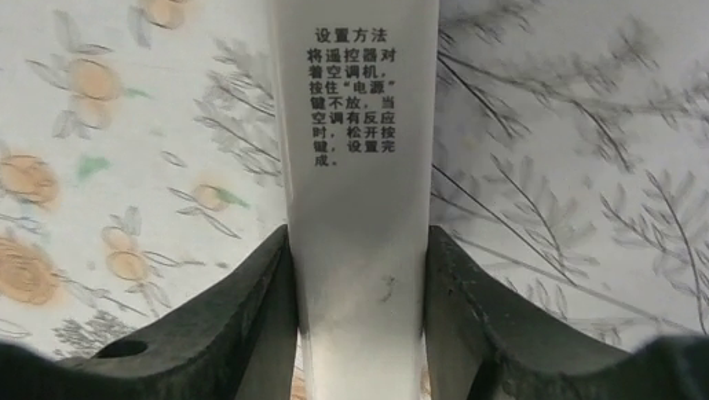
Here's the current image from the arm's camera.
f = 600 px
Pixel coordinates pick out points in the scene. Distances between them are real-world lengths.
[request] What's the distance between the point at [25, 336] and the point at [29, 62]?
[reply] about 0.108 meters
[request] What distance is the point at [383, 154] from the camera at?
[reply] about 0.109 meters
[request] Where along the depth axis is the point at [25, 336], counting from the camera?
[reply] about 0.215 meters
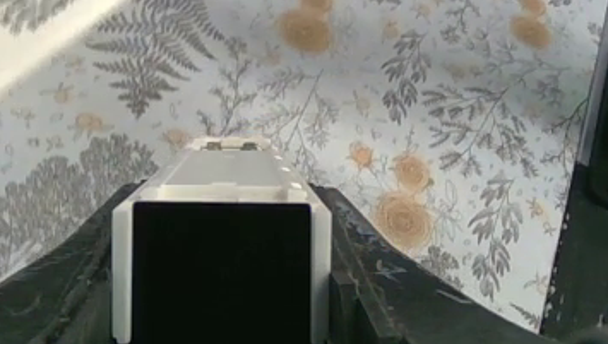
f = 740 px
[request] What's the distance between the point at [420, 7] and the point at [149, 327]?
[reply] about 0.583 meters
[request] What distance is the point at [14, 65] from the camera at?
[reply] about 0.152 meters
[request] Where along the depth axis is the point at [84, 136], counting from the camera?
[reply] about 0.468 meters
